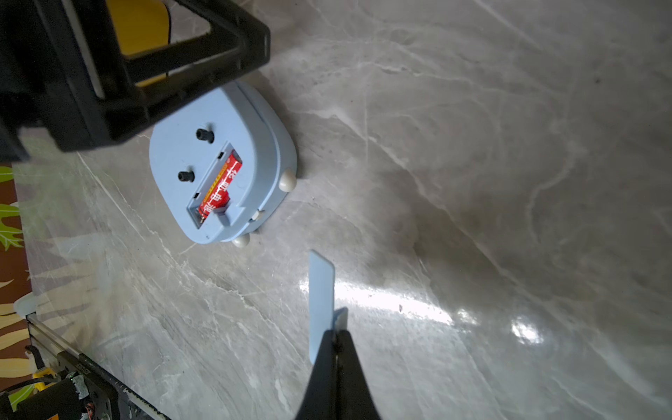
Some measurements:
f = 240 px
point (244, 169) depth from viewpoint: 130 millimetres
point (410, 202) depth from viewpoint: 129 millimetres
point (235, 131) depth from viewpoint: 129 millimetres
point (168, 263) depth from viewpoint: 243 millimetres
